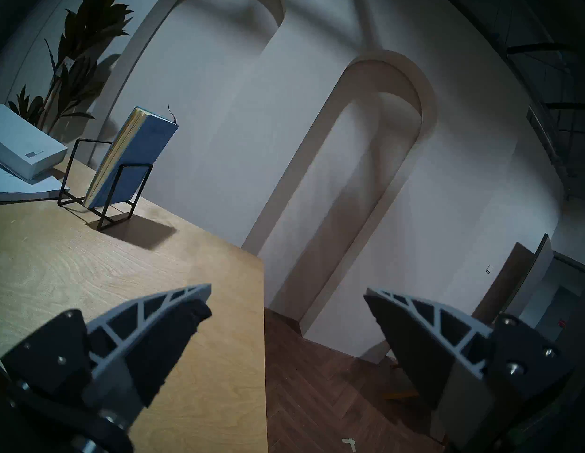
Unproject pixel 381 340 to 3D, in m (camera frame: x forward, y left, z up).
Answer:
(1.944, -0.791, -1.012)

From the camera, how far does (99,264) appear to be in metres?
0.32

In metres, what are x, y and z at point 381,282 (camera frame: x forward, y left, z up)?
(1.789, -0.705, -0.442)

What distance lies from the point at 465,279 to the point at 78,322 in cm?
292.1

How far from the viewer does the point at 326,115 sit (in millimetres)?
1606

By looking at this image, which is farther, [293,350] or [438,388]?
[293,350]

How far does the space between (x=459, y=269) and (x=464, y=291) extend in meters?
0.32

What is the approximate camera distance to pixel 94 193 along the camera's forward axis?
1.179 feet

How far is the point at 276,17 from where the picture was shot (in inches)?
54.13

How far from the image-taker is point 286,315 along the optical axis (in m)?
1.96

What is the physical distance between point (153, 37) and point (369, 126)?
5.558 feet

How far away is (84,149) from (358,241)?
2.11m

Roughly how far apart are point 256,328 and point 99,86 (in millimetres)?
1596

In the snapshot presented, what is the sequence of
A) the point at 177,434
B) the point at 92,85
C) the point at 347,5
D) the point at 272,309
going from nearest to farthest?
the point at 177,434
the point at 92,85
the point at 347,5
the point at 272,309

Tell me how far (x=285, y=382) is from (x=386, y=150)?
1.76 metres

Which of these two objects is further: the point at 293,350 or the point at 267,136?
the point at 293,350

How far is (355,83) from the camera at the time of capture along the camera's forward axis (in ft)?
5.17

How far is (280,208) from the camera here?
1.73m

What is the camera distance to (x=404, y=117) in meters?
1.69

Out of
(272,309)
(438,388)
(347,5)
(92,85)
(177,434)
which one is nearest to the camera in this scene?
(438,388)

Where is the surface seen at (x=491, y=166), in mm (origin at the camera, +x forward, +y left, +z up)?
(1696, -1690, 509)

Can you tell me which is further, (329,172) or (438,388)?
(329,172)

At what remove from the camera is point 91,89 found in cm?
106.5
